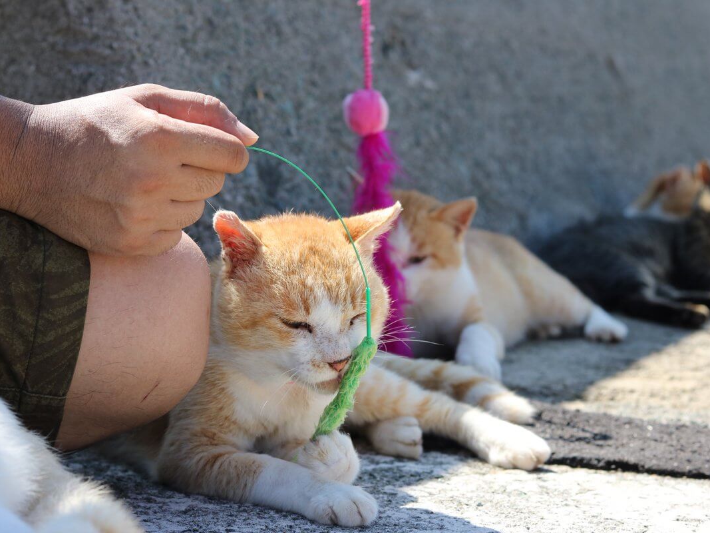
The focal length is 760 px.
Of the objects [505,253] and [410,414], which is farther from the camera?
[505,253]

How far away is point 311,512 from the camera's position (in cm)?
137

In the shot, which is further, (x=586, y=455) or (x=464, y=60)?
(x=464, y=60)

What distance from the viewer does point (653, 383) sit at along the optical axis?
2.58 m

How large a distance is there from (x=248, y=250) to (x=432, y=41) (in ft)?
7.73

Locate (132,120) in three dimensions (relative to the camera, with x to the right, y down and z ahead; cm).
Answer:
(-36, -24, 124)

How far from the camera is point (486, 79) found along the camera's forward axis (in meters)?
3.95

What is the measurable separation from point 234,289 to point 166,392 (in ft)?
0.87

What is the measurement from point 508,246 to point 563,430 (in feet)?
5.43

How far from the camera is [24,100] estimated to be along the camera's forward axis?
2.21 metres

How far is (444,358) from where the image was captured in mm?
2867

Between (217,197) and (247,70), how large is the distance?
50 cm

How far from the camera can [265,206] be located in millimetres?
2629

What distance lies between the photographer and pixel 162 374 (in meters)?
1.44

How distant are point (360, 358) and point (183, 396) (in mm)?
384

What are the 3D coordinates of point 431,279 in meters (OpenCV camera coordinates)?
(0.29, 0.05, 2.86)

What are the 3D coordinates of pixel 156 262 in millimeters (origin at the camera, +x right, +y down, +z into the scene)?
(-373, -7, 1430)

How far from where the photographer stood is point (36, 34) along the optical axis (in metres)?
2.24

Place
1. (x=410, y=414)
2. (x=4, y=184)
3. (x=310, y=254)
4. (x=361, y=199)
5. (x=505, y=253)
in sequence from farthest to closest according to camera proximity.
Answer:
(x=505, y=253) > (x=361, y=199) > (x=410, y=414) > (x=310, y=254) > (x=4, y=184)

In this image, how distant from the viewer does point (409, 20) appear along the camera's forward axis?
11.5ft

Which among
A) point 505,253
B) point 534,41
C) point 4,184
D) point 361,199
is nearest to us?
point 4,184

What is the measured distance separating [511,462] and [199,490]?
28.0 inches

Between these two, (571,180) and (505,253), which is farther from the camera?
(571,180)
